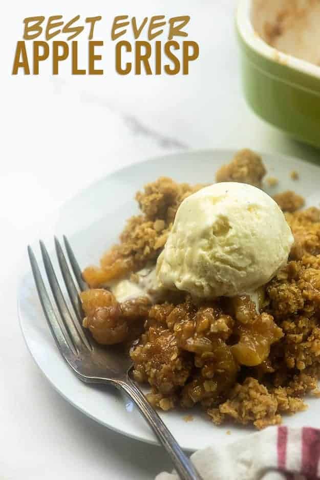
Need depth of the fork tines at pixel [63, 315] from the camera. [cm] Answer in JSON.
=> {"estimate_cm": 34.4}
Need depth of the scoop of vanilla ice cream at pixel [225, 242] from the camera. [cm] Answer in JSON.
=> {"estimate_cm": 31.9}
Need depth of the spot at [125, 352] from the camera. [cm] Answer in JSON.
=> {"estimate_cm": 34.0}
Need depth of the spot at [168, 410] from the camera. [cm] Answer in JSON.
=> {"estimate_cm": 31.6}
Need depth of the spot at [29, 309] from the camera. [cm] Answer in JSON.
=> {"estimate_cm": 34.9}
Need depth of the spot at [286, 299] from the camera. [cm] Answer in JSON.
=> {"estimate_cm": 32.5}
